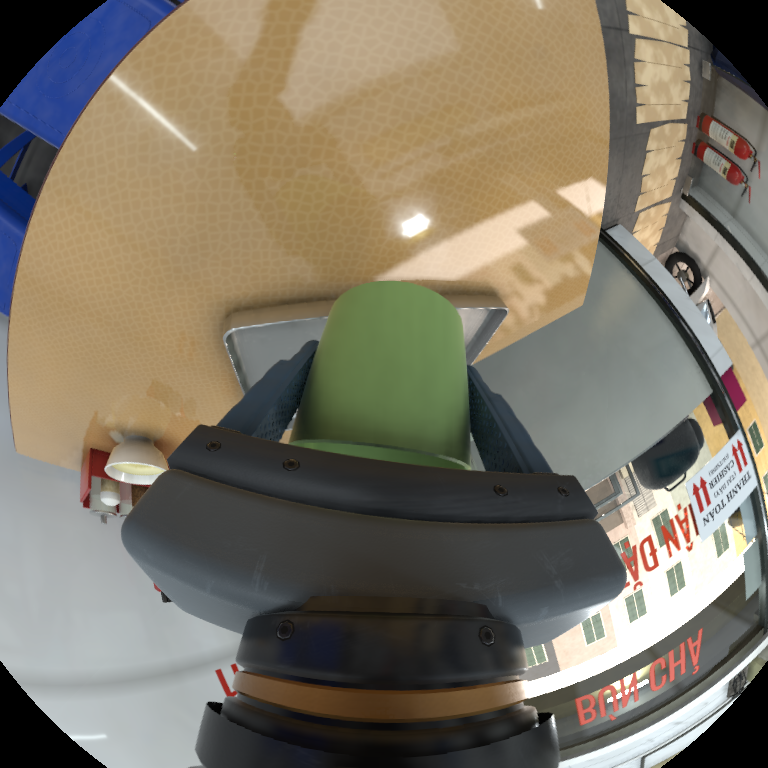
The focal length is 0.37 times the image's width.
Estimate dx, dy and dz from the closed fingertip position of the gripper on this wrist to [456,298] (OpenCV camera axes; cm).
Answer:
(7.5, -8.2, 9.0)

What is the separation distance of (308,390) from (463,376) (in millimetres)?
88

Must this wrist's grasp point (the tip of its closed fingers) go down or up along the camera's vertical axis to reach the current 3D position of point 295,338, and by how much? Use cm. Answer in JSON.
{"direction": "up", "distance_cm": 3.5}

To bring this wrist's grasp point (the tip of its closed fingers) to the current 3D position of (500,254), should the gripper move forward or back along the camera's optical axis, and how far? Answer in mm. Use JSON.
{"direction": "forward", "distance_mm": 60}

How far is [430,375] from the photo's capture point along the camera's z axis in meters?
0.139

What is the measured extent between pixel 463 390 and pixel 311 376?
8.6 centimetres

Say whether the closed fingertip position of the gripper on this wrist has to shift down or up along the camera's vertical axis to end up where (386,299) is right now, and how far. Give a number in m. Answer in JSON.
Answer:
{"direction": "up", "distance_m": 0.036}

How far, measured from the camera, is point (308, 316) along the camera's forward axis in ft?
0.781

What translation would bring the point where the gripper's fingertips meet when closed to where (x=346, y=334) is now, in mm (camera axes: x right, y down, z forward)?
(-25, -15, -55)

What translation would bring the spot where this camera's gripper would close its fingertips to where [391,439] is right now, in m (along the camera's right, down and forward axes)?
(-0.002, 0.036, -0.089)

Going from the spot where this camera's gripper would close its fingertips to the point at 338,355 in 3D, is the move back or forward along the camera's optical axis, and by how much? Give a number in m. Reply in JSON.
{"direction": "back", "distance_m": 0.061}

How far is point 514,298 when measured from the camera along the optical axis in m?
0.344

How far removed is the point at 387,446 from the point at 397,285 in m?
0.097

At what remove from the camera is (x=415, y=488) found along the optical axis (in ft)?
0.231

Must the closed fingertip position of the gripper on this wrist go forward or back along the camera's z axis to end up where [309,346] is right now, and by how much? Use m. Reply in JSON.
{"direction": "back", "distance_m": 0.023}

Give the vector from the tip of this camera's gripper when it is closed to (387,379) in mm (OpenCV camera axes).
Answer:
(-3, 10, -75)

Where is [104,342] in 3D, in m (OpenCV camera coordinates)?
(-0.274, -0.041, 0.182)

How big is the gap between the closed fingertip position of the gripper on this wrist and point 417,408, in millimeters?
84

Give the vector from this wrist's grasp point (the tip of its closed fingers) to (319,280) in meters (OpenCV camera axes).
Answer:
(-0.061, -0.079, 0.027)

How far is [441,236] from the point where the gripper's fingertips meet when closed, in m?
0.132
